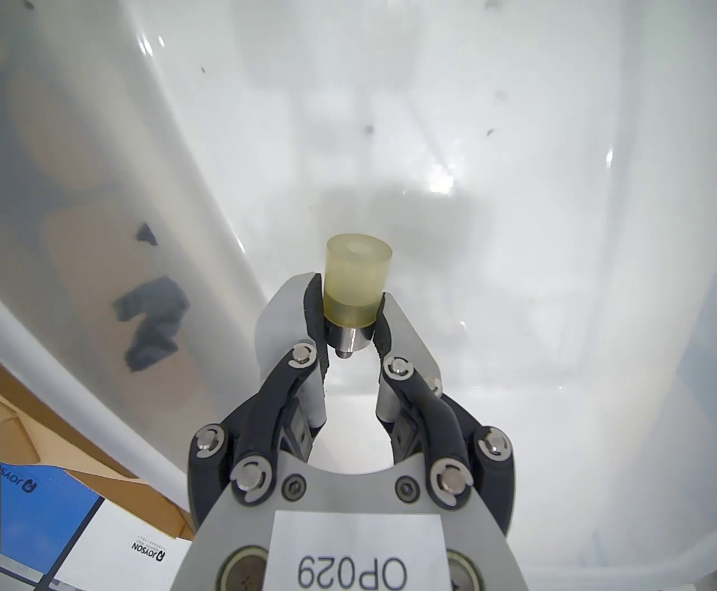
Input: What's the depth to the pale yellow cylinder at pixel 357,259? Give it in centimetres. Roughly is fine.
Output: Around 10 cm.
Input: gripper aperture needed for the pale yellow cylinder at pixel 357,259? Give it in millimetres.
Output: Roughly 25 mm.
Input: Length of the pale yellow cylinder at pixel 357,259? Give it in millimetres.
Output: Approximately 39 mm.
